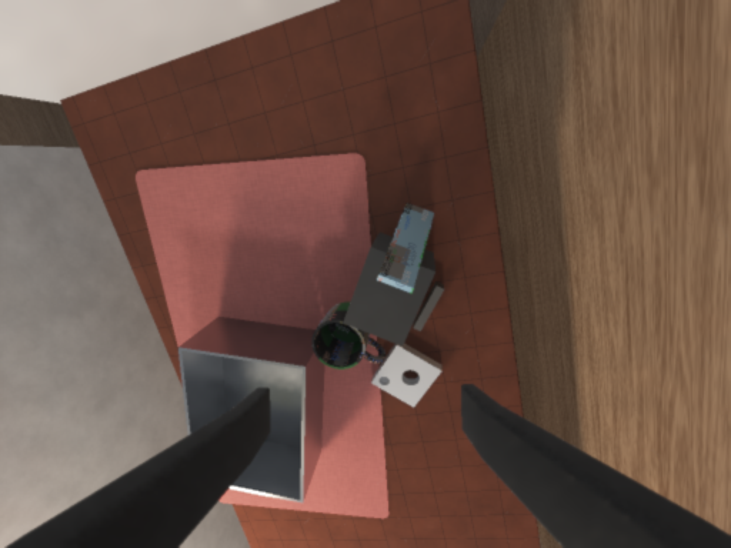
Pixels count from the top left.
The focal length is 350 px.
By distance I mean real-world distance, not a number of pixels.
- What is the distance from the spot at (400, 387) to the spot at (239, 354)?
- ~251mm
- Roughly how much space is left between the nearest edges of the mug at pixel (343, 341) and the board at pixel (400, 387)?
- ~16mm
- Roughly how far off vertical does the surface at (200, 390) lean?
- ~0 deg
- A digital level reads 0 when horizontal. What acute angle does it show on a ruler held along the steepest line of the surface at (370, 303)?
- ~0 deg
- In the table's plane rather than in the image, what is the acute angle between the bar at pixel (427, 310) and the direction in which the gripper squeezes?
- ~65 deg
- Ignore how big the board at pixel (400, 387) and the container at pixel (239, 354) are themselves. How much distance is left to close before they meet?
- ~82mm
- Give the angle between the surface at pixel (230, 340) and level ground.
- ~90 deg
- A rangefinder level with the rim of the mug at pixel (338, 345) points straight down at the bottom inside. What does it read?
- ~69mm
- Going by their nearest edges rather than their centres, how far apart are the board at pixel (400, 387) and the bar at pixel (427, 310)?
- ~39mm
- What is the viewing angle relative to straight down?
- ~20 deg
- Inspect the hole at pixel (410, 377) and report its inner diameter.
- ~28mm
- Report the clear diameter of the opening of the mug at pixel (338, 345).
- ~70mm
